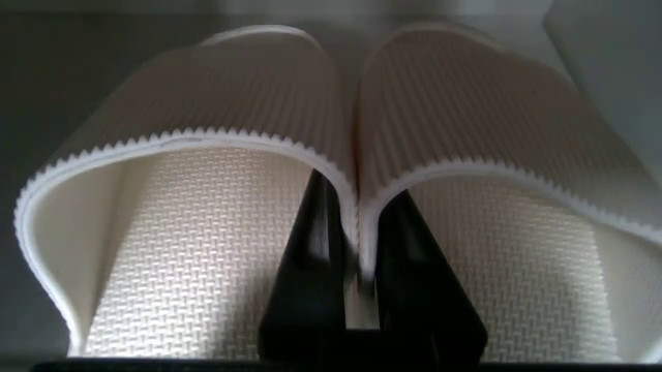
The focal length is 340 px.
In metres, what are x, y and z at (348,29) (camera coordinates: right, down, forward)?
(0.014, -0.114, 0.251)

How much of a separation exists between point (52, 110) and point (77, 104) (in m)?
0.014

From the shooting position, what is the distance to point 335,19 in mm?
259

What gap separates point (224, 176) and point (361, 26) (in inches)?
6.80

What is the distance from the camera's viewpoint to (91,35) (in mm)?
243

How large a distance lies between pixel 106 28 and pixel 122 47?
3.1 centimetres

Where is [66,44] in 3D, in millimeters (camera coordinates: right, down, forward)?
(-181, -96, 234)

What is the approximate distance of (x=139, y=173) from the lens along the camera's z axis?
0.141 metres

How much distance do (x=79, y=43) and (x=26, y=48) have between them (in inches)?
1.24

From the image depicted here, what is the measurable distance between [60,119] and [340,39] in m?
0.182

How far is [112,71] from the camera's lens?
0.718 ft

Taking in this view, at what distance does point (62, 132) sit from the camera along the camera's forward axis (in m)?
0.191

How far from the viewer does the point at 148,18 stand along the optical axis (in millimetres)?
255

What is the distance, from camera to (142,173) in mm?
142

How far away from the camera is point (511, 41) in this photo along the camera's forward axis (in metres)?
0.247

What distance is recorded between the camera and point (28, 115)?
198mm

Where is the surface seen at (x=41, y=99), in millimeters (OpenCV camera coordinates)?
(-173, -51, 205)
